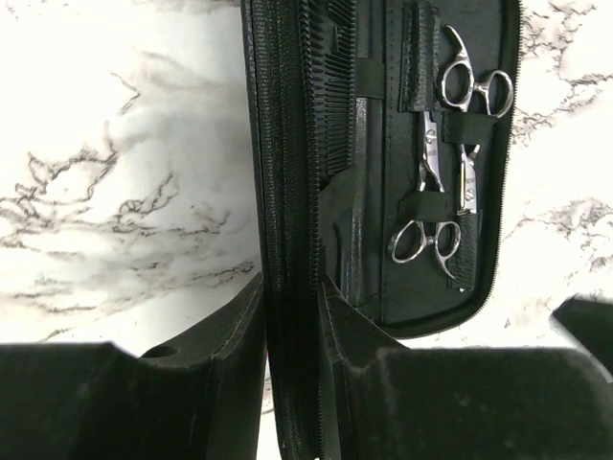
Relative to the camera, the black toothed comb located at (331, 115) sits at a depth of 173 millimetres.
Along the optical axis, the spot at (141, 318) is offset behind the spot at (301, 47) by 68 millimetres.
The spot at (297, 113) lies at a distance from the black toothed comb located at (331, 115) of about 64 millimetres.
